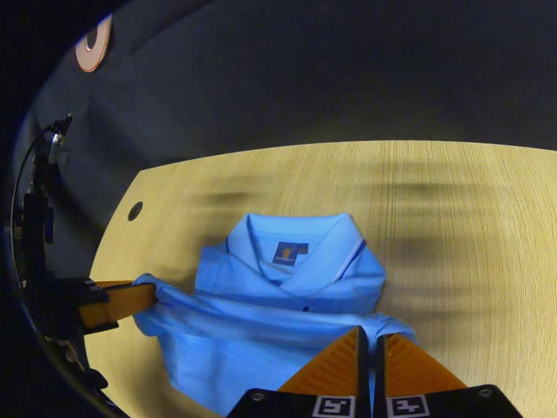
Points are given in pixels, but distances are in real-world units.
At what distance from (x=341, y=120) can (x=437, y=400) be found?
0.373 meters

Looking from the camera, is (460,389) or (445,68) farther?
(445,68)

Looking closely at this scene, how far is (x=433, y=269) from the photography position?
20.8 cm

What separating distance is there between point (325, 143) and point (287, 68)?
0.177 meters

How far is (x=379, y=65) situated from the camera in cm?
23.2

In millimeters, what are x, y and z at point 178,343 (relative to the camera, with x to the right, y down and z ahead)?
(-140, 174, 246)

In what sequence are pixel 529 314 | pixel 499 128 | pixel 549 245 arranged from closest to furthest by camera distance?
pixel 529 314 < pixel 549 245 < pixel 499 128

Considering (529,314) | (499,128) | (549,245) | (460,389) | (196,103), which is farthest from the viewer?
(196,103)

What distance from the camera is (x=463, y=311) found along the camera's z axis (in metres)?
0.166

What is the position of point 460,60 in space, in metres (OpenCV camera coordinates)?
(0.183, -0.205, 0.178)

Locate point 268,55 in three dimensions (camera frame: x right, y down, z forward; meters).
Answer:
(-0.034, -0.219, 0.263)

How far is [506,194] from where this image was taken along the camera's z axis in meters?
0.216

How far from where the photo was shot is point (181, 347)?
0.243 meters

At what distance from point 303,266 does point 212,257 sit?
131 millimetres

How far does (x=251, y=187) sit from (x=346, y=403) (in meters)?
0.378

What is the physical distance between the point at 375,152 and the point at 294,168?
132 millimetres

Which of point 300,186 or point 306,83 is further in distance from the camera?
point 300,186

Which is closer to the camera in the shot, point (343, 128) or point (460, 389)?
point (460, 389)

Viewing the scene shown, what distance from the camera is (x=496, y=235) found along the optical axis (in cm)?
19.4

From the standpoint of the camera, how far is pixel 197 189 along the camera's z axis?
48.3cm

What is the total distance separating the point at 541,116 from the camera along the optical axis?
173mm

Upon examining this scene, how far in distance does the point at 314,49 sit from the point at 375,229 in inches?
10.22

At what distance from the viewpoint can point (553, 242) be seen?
5.77 inches
